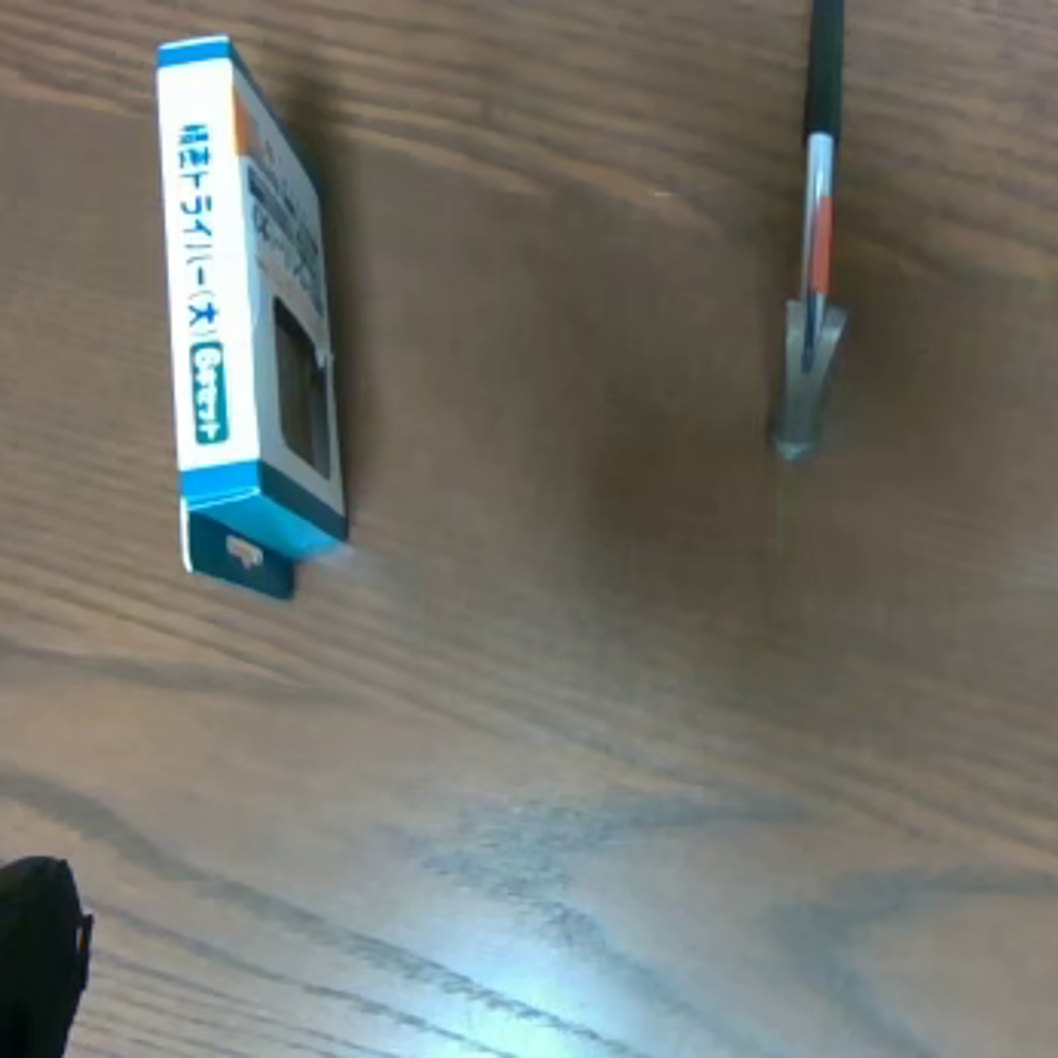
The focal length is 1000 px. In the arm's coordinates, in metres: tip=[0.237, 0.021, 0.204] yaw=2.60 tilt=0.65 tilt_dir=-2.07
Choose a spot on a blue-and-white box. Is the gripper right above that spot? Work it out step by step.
Blue-and-white box: at (243, 184)
Where the gripper would land: (627, 794)
Gap right in the image ≈ -0.103 m
Gap up in the image ≈ 0.162 m
Image right, in the arm's axes = (cos(yaw), sin(yaw)) = (cos(2.60), sin(2.60)) = (-0.857, 0.516)
Image up, in the arm's axes = (-sin(yaw), cos(yaw)) = (-0.516, -0.857)
Move = gap right × image right + gap up × image up = -0.103 × (-0.857, 0.516) + 0.162 × (-0.516, -0.857) = (0.005, -0.192) m
Target = tip + move = (0.237, 0.021) + (0.005, -0.192) = (0.242, -0.171) m
Length of the move = √(0.005² + (-0.192)²) = 0.192 m
Lined up (within 0.02 m)? 0.192 ≥ 0.02, so no
